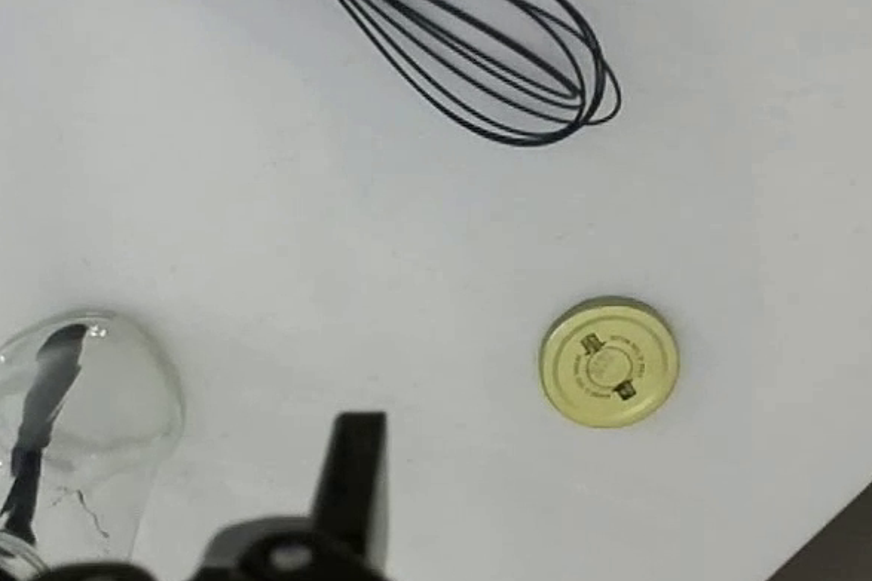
From the image, the width of the yellow-green lid is estimated at 6.5cm.
The estimated depth of the yellow-green lid from the camera is 52.0cm.
The whisk appears at a camera distance of 46.2cm.
In the real scene, the yellow-green lid seen at (612, 363) and the whisk seen at (486, 40) are separated by 16.2cm, point to point.
